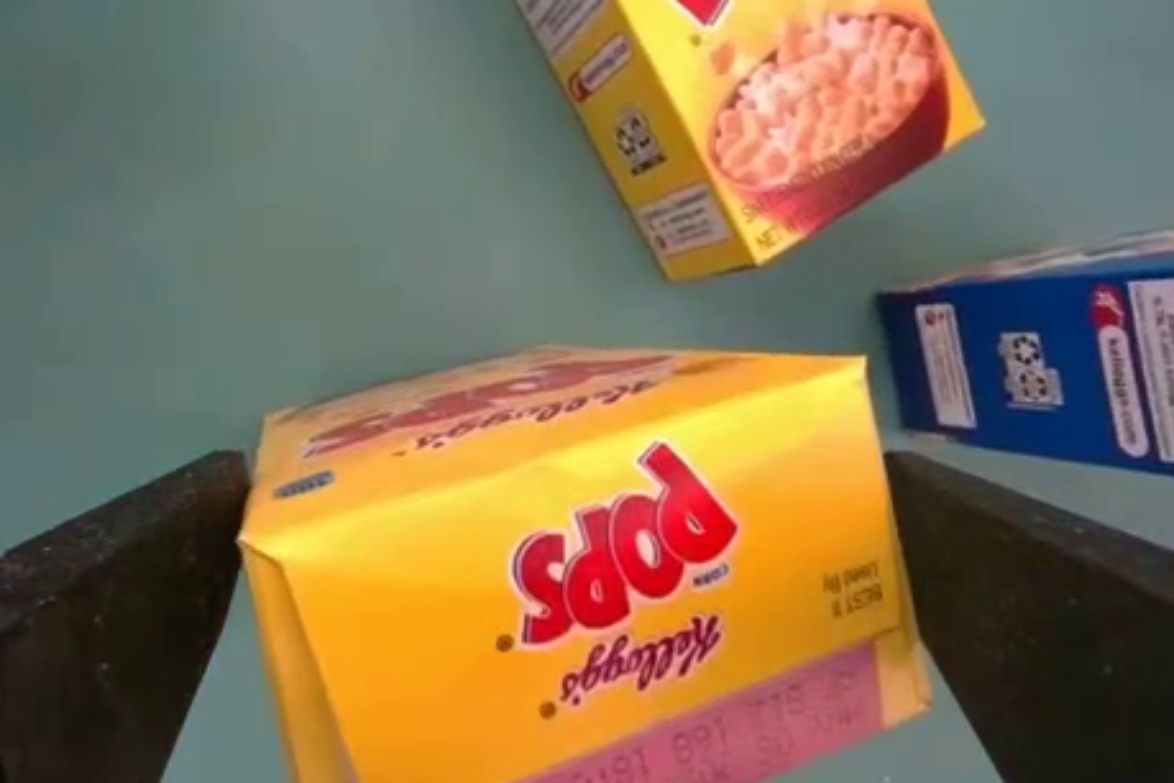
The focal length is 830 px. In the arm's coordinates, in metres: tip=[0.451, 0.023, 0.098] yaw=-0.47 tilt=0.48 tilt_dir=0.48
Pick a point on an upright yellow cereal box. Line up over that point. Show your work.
Upright yellow cereal box: pixel (574, 579)
Spot straight below the gripper: (567, 487)
Offset right in the image ≈ -0.009 m
Offset up in the image ≈ -0.006 m
Image right, in the arm's axes = (cos(yaw), sin(yaw)) = (cos(-0.47), sin(-0.47)) = (0.892, -0.453)
Image up, in the arm's axes = (-sin(yaw), cos(yaw)) = (0.453, 0.892)
Move = offset right · image right + offset up · image up = -0.009 · (0.892, -0.453) + (-0.006) · (0.453, 0.892) = (-0.011, -0.001) m
Target = tip + move = (0.451, 0.023) + (-0.011, -0.001) = (0.440, 0.022) m
Length of the move = √((-0.011)² + (-0.001)²) = 0.011 m
Already lined up (within 0.02 m)? 0.011 < 0.02, so yes
